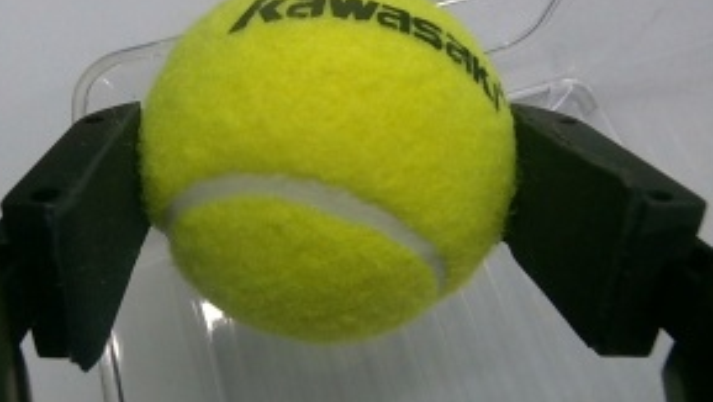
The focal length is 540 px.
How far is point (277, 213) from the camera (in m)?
0.085
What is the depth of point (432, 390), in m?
0.156
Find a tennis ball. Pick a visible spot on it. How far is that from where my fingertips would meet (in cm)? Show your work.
Where the fingertips would meet: pixel (312, 164), depth ≈ 10.8 cm
Tennis ball: pixel (326, 131), depth ≈ 8.1 cm
Forward = object depth − fingertip depth = 8.1 − 10.8 = -2.7 cm
Right of the fingertips ≈ 0.1 cm
Down from the fingertips ≈ -0.4 cm
Straight-line distance = √(forward² + right² + down²) = √((-2.7)² + 0.1² + (-0.4)²) = 2.7 cm
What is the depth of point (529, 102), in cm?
18.7
